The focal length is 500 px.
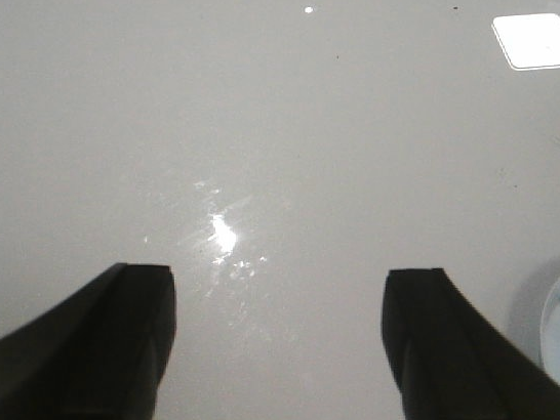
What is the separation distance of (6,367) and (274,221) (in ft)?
1.222

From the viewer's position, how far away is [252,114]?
514 mm

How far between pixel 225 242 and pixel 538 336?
0.845 feet

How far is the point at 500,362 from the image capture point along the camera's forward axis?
8.3cm

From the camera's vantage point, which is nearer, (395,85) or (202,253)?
(202,253)

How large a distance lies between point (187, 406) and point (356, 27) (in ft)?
1.453

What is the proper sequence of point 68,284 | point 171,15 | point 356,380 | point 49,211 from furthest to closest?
point 171,15
point 49,211
point 68,284
point 356,380

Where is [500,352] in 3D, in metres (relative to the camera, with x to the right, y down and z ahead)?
(0.037, 0.024, 0.085)

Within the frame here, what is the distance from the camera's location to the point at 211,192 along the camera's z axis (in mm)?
464

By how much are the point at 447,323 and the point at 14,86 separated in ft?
1.866

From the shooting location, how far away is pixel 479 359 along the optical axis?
3.32 inches

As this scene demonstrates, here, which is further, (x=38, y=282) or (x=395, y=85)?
(x=395, y=85)

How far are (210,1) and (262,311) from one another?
404mm

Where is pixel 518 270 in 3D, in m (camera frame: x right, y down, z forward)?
(0.196, 0.050, 0.417)

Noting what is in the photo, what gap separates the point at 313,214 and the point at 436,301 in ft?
1.145

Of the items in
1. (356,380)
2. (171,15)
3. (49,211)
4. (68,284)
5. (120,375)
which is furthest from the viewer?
(171,15)

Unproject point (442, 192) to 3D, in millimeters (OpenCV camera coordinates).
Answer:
(148, -17, 459)

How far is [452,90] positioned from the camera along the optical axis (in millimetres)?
525

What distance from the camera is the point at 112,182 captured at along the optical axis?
1.546 ft

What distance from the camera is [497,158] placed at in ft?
1.566

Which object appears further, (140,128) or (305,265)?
(140,128)

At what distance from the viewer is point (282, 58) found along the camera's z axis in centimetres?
55.7

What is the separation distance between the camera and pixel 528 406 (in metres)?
0.074
